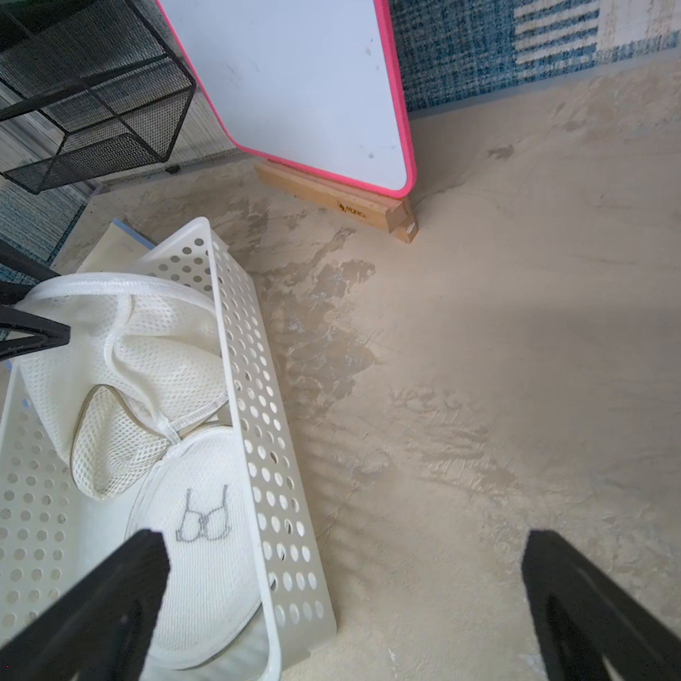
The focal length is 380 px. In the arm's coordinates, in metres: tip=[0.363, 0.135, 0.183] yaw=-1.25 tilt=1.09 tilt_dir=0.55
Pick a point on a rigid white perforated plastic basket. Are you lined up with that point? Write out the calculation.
Rigid white perforated plastic basket: at (42, 530)
Going straight down, the gripper lands at: (462, 585)
Gap right in the image: about -0.332 m
Gap up in the image: about 0.037 m
Image right, in the arm's axes = (cos(yaw), sin(yaw)) = (cos(-1.25), sin(-1.25)) = (0.315, -0.949)
Image up, in the arm's axes = (-sin(yaw), cos(yaw)) = (0.949, 0.315)
Move = gap right * image right + gap up * image up = -0.332 * (0.315, -0.949) + 0.037 * (0.949, 0.315) = (-0.069, 0.327) m
Target = tip + move = (0.363, 0.135) + (-0.069, 0.327) = (0.294, 0.462) m
Length of the move = sqrt((-0.069)^2 + 0.327^2) = 0.334 m
Lined up (within 0.02 m)? 0.334 >= 0.02, so no
